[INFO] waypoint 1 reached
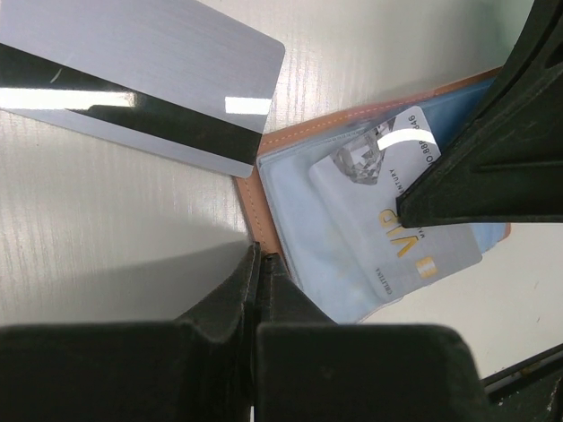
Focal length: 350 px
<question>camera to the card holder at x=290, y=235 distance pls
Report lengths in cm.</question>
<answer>14.9 centimetres</answer>
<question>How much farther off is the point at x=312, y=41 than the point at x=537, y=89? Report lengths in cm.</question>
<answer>2.1 centimetres</answer>
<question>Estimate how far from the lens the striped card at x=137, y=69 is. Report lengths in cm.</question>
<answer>11.8 centimetres</answer>
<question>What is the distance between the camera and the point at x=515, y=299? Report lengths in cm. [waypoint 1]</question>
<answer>26.1 centimetres</answer>
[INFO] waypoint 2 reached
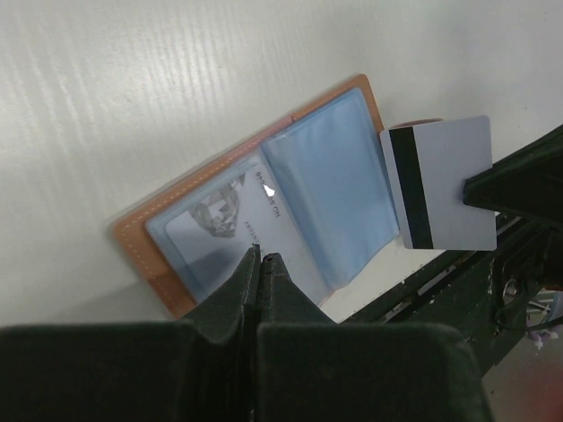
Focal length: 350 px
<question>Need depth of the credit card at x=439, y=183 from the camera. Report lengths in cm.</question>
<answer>19.8 centimetres</answer>
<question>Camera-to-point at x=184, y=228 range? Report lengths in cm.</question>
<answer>14.8 centimetres</answer>
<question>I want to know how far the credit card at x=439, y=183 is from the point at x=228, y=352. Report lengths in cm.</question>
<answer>18.3 centimetres</answer>
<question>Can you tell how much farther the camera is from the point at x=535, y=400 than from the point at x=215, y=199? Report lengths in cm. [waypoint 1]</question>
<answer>17.9 centimetres</answer>
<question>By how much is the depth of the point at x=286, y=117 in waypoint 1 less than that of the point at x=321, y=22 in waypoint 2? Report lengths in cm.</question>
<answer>4.0 centimetres</answer>
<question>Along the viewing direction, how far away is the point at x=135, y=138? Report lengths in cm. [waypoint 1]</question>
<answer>12.1 centimetres</answer>
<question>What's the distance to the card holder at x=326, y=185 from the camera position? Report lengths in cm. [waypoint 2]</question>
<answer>18.8 centimetres</answer>
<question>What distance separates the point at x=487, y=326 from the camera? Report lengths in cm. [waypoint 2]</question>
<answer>33.5 centimetres</answer>
